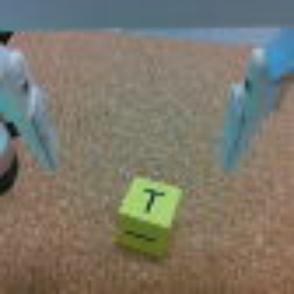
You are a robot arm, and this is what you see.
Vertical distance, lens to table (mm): 219
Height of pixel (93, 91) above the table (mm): 0
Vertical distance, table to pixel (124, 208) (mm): 35
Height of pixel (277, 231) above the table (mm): 0
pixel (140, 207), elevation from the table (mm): 36
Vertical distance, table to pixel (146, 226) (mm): 30
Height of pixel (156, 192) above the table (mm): 36
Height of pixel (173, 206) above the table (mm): 36
